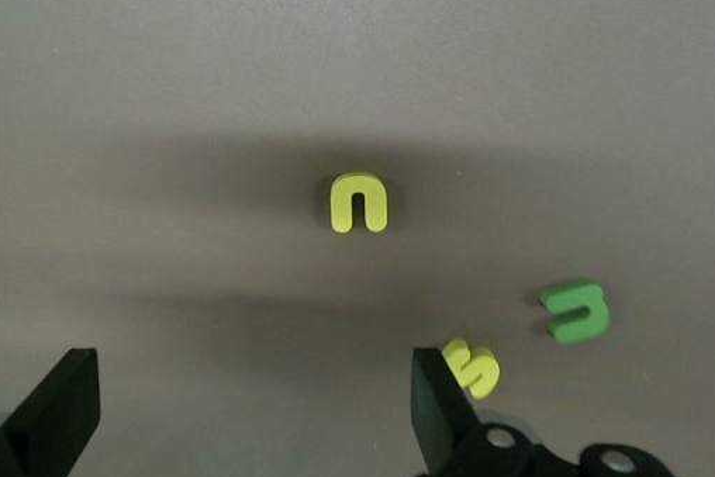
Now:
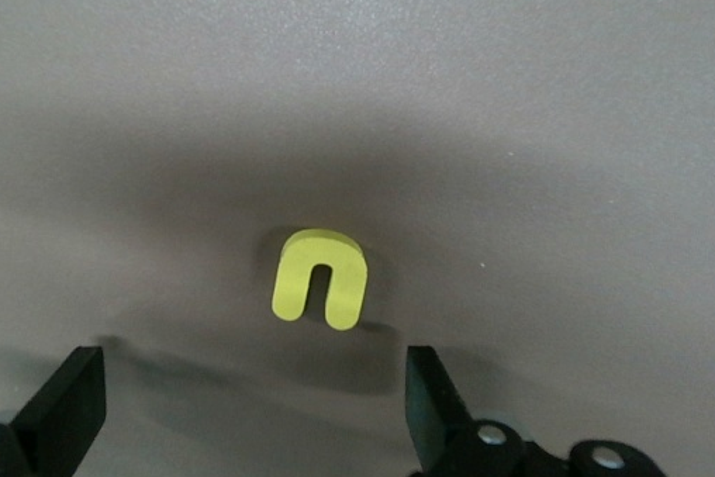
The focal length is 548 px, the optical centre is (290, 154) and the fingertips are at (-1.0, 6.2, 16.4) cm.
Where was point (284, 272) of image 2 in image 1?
[334, 201]
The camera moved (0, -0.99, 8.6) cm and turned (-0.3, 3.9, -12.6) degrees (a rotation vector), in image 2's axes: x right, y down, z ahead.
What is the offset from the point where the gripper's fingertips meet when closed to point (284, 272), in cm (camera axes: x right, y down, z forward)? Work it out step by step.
Same point in image 1: (334, 201)
Lens distortion: small
With the camera's turn undone = (334, 201) rotated by (0.3, -3.9, 12.6) degrees = (286, 202)
Shift in y = 202 − 272 = -70 px
Pixels from centre = 202 − 154 = 48 px
Depth = (focal length × move down − pixels from centre × move ahead) / shift = (548 × (-0.99) − 48 × 8.6) / (-70) = (-542.52 − 412.8) / (-70) = -955.32 / (-70) = 13.6 cm
Right of the camera = (x − centre x) × depth / focal length = (284 − 290) × 13.6 / 548 = -0.1 cm
Down from the camera = (y − centre y) × depth / focal length = (272 − 154) × 13.6 / 548 = 2.9 cm
From the fingertips = (right, down, depth) − fingertips = (-0.1, 2.9, 13.6) − (-1.0, 6.2, 16.4) = (0.9, -3.3, -2.8) cm
If I closed now, would that point be between the fingertips? no
